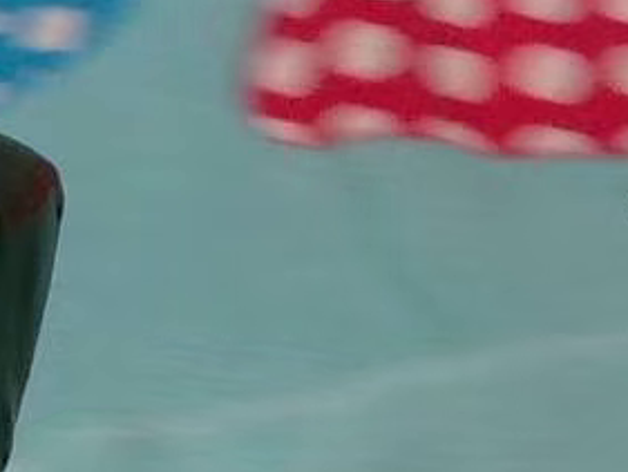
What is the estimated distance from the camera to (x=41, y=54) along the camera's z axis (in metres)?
0.286

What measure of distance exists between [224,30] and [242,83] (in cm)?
2.4

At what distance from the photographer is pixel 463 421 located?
0.212 m

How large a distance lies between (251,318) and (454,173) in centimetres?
6.9

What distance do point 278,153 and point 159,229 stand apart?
3.9cm

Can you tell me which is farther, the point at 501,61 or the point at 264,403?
the point at 501,61

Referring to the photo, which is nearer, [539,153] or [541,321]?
[541,321]

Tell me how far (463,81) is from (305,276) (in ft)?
0.258

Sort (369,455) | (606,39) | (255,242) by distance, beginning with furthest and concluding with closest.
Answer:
(606,39), (255,242), (369,455)

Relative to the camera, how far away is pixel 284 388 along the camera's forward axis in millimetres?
220

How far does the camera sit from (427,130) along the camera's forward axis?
10.09 inches

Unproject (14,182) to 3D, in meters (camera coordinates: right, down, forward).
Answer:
(-0.029, -0.005, 0.088)

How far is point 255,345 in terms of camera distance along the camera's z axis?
226mm

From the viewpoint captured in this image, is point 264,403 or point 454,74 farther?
point 454,74

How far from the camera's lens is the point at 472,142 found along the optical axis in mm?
254

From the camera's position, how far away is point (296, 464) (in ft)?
0.687

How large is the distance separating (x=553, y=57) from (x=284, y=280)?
0.352ft

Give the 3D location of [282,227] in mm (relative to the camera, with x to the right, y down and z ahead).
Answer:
(-8, -3, 243)

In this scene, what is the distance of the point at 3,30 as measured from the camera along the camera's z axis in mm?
294

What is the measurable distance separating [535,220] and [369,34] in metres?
0.079

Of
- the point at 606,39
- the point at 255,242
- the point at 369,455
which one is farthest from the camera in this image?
the point at 606,39

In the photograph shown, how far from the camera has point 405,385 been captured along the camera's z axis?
218 mm

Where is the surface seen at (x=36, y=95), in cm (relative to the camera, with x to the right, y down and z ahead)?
(-8.7, -4.4, 27.7)
